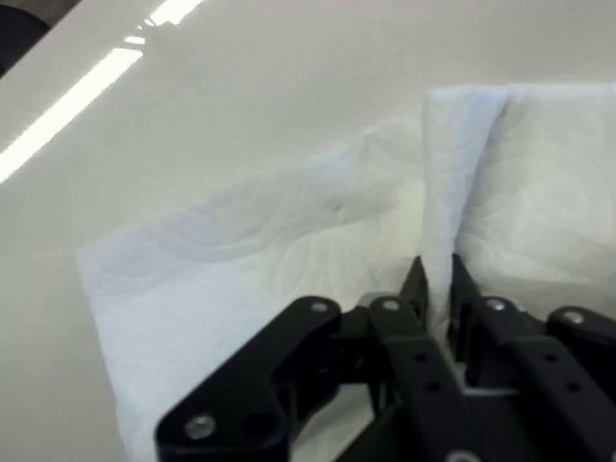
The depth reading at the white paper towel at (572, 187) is 157mm.
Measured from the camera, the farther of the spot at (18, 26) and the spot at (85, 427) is the spot at (18, 26).
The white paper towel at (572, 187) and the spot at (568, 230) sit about 15mm from each other.
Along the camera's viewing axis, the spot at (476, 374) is 124mm out.
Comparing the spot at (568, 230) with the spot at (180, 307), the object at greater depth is the spot at (180, 307).
